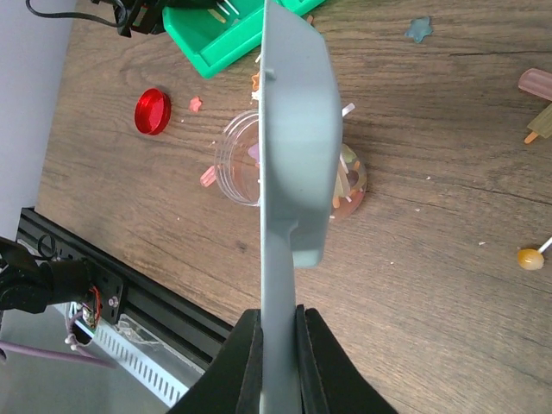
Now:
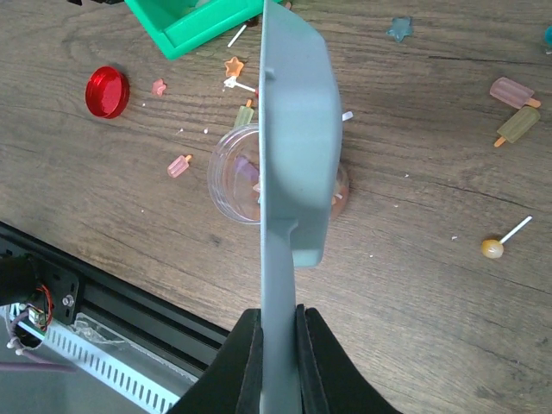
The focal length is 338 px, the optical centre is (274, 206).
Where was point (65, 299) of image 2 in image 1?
[111, 300]
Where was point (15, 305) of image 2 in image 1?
[73, 305]
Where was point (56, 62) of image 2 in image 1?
[114, 89]
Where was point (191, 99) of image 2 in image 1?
[222, 113]
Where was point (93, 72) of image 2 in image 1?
[141, 94]
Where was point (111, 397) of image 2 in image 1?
[146, 395]
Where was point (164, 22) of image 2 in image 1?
[199, 45]
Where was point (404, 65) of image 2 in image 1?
[424, 66]
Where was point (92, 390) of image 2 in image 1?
[130, 388]
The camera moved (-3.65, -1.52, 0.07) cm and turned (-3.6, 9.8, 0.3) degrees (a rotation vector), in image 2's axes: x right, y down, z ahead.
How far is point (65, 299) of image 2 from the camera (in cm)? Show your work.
Same point in image 1: (111, 300)
Lens distortion: small
With the camera's turn undone = (111, 300) rotated by (3.6, -9.8, -0.3) degrees = (37, 287)
Shift in x = 37 - 65 = -28 px
Pixels from centre = 37 - 274 = -237 px
Depth = (focal length × move right - pixels from centre × move ahead) / shift = (338 × (-3.65) - (-237) × 0.07) / (-28) = (-1233.7 - (-16.59)) / (-28) = -1217.11 / (-28) = 43.5 cm
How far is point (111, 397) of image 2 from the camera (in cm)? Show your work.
Same point in image 1: (146, 395)
Lens distortion: small
With the camera's turn undone = (146, 395) rotated by (3.6, -9.8, -0.3) degrees = (81, 383)
Shift in x = 81 - 111 = -30 px
Pixels from centre = 81 - 274 = -193 px
Depth = (focal length × move right - pixels from centre × move ahead) / shift = (338 × (-3.65) - (-193) × 0.07) / (-30) = (-1233.7 - (-13.51)) / (-30) = -1220.19 / (-30) = 40.7 cm
